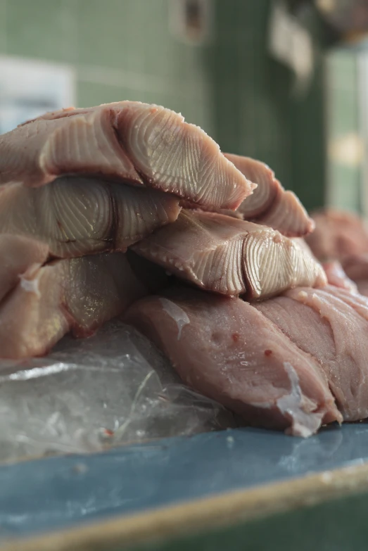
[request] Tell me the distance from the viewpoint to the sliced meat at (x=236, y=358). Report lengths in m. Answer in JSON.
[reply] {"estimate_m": 0.700}
